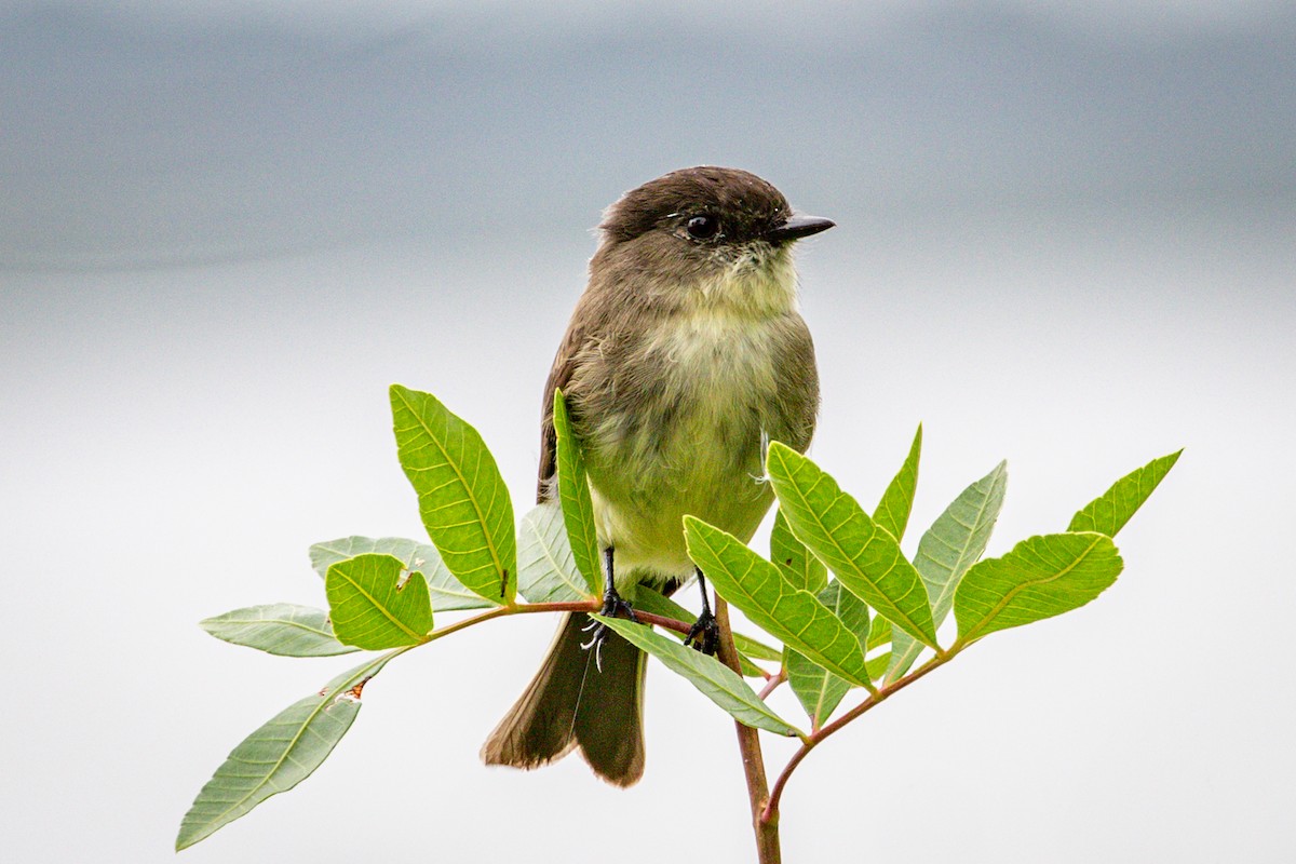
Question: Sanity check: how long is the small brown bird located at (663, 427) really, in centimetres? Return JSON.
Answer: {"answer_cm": 15.9}

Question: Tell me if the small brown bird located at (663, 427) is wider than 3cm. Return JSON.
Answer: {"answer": true}

